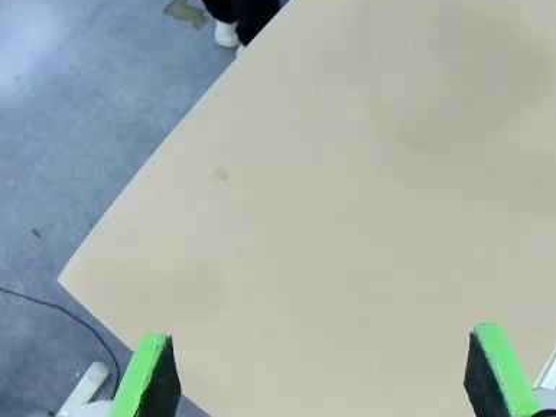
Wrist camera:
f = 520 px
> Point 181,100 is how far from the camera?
Maybe 70.7 inches.
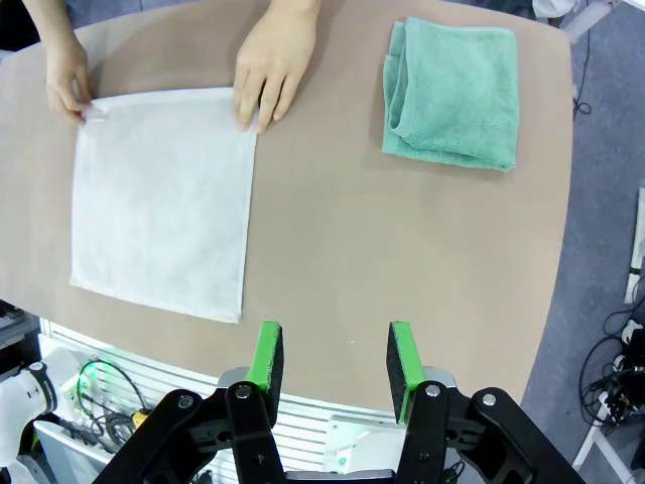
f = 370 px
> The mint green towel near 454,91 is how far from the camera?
Maybe 15.7 inches.
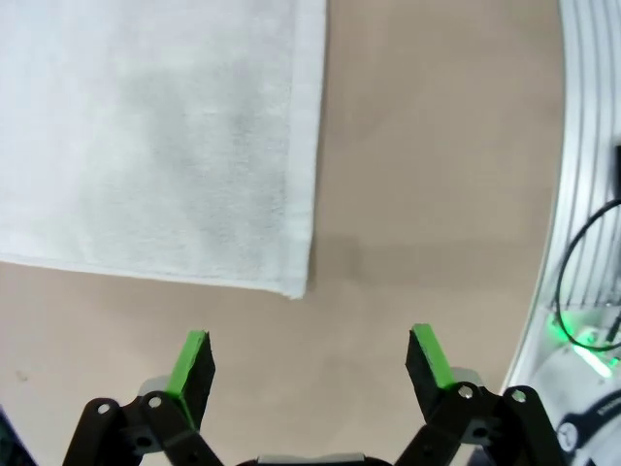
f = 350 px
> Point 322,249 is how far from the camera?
Maybe 8.7 inches.
